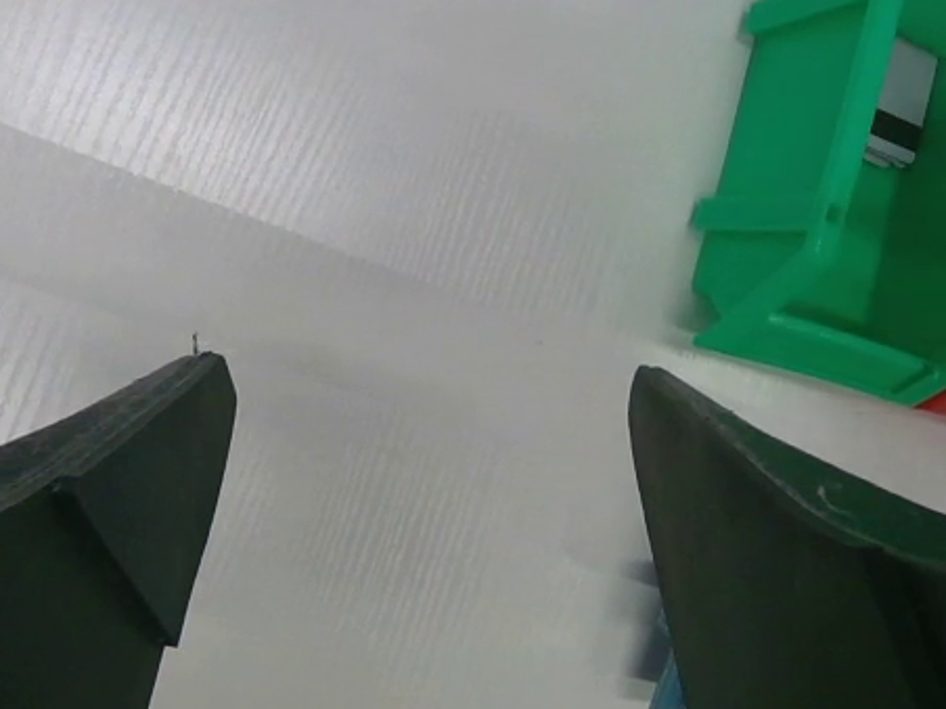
In the gripper's forward direction, the gap from the tips to the green bin @ (x=854, y=272) measures seven inches.
The left-right offset of the green bin @ (x=854, y=272) with respect to the end effector is eight inches to the right.
